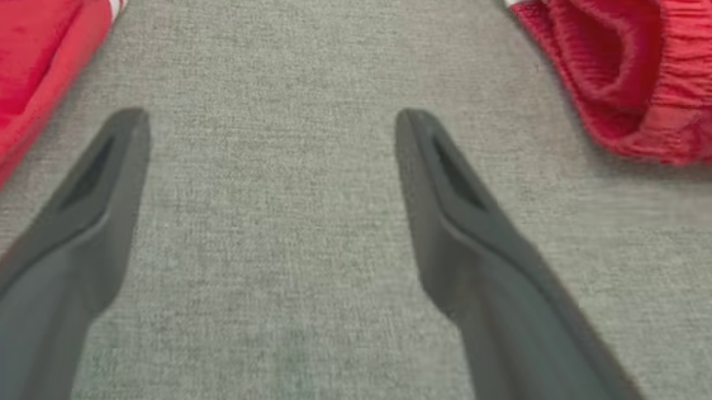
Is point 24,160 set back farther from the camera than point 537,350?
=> Yes.
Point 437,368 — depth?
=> 0.17 m.
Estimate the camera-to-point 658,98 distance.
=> 0.20 m.
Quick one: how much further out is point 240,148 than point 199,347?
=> 0.03 m.
